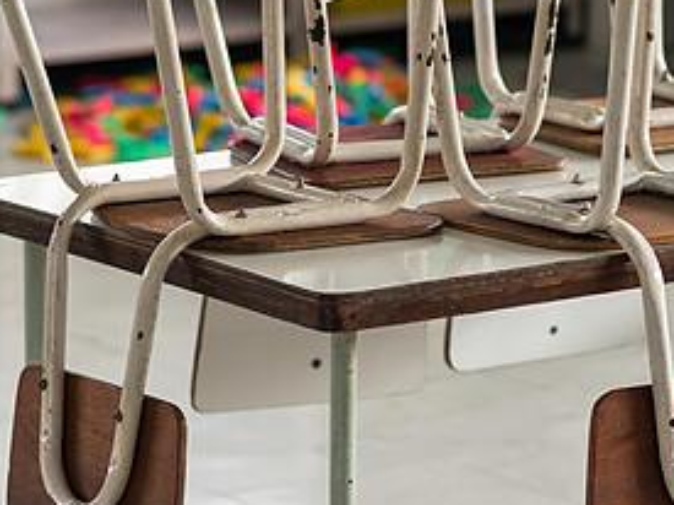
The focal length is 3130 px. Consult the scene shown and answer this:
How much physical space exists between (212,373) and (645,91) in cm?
55

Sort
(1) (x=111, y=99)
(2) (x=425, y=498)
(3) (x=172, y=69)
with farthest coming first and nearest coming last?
(1) (x=111, y=99), (2) (x=425, y=498), (3) (x=172, y=69)

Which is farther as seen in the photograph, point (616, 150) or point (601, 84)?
point (601, 84)

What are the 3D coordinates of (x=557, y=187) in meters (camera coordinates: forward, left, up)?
(3.33, -0.23, 0.07)

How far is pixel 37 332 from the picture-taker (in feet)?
11.5

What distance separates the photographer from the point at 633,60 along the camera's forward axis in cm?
315

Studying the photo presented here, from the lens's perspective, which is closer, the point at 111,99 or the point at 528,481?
the point at 528,481

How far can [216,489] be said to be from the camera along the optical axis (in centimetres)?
452

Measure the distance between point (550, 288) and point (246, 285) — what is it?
0.98ft

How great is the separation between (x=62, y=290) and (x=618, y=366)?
2192 mm

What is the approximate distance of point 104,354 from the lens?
5.30 metres

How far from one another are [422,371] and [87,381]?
45 centimetres

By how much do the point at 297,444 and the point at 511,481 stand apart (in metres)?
0.36

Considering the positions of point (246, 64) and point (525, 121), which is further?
point (246, 64)

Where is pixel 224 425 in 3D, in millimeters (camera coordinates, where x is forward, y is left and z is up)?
(4849, 175, -268)

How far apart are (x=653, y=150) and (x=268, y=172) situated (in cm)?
48

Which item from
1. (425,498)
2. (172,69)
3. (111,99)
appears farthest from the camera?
(111,99)

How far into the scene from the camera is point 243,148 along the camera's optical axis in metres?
3.49

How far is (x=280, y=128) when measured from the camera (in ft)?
10.4

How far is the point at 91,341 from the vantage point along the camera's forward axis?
5376 millimetres

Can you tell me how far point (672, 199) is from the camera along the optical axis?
10.9 ft

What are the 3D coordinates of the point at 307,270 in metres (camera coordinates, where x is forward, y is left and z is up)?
(3.05, 0.03, -0.02)

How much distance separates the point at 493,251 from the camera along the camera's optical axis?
3128mm
